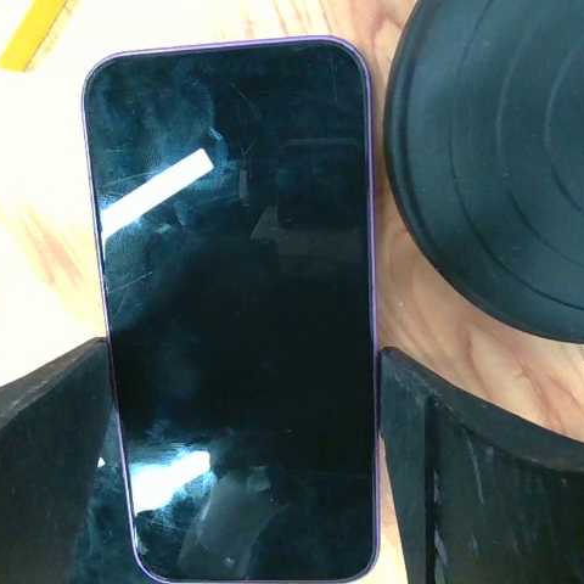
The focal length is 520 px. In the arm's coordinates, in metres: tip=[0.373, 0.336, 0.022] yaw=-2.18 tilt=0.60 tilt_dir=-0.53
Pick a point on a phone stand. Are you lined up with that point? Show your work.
Phone stand: pixel (528, 507)
Spot straight below the gripper: (242, 352)
Error right in the image ≈ 0.042 m
Error up in the image ≈ 0.018 m (as if seen from straight overhead; perspective puts the point's pixel below the landing spot)
Image right, in the arm's axes = (cos(yaw), sin(yaw)) = (cos(-2.18), sin(-2.18)) = (-0.572, -0.820)
Image up, in the arm's axes = (-sin(yaw), cos(yaw)) = (0.820, -0.572)
Move = error right × image right + error up × image up = 0.042 × (-0.572, -0.820) + 0.018 × (0.820, -0.572) = (-0.009, -0.045) m
Goal = tip + move = (0.373, 0.336) + (-0.009, -0.045) = (0.364, 0.291) m
Length of the move = √((-0.009)² + (-0.045)²) = 0.046 m
Lined up (within 0.02 m)? 0.046 ≥ 0.02, so no
